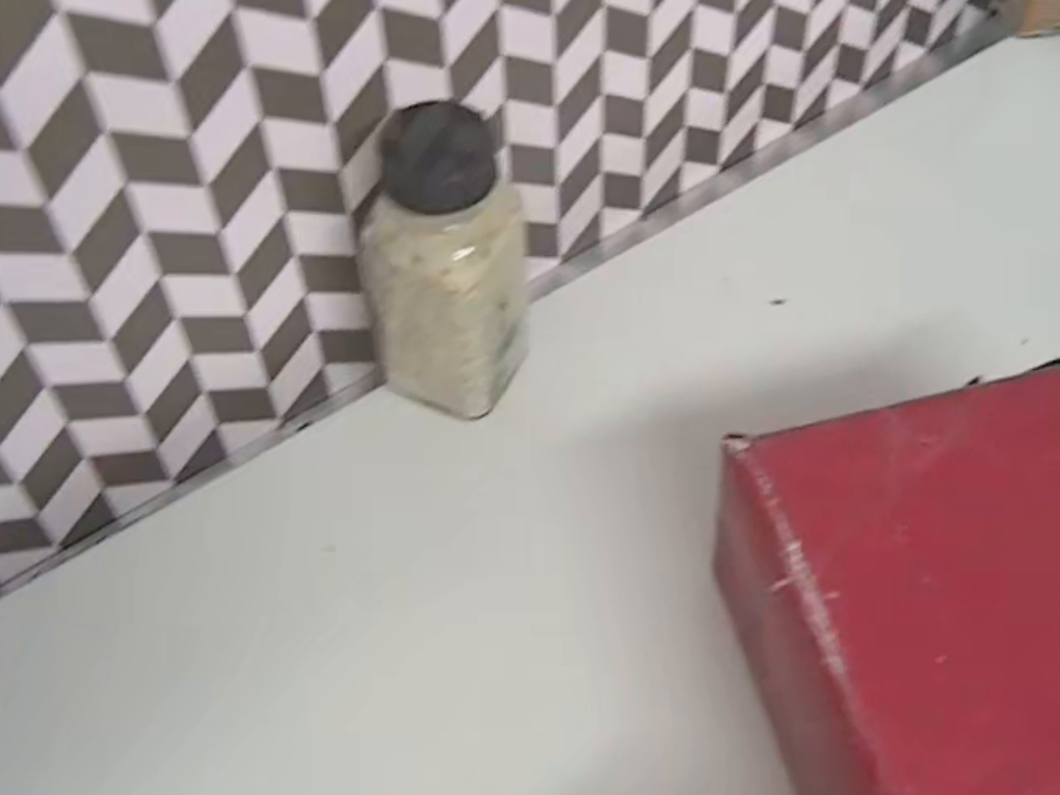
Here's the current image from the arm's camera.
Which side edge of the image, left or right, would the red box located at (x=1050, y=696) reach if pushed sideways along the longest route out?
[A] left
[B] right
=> [A] left
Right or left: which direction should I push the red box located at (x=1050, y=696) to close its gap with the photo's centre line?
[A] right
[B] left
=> [B] left
